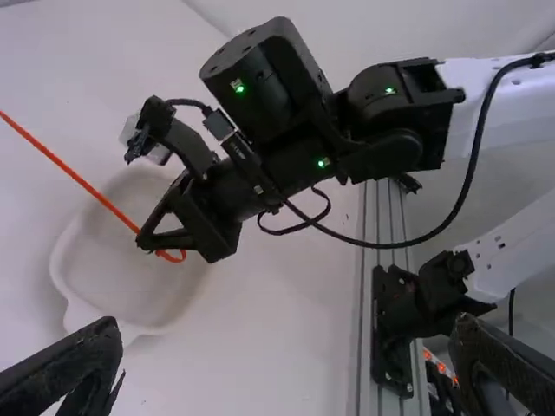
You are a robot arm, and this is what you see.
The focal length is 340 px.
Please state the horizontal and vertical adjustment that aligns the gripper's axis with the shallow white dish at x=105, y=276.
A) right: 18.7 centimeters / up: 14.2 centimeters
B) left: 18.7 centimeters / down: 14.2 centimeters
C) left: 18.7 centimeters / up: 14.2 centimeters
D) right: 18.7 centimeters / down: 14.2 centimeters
B
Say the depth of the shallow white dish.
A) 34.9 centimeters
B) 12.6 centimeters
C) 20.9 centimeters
A
